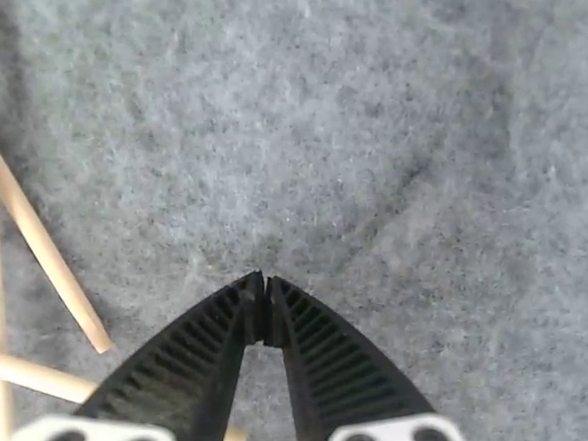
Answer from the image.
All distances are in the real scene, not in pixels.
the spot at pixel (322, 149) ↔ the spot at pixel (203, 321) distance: 6.2 centimeters
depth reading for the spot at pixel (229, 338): 10.1 centimeters
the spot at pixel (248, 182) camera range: 13.3 centimeters
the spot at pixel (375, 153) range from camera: 13.8 centimeters
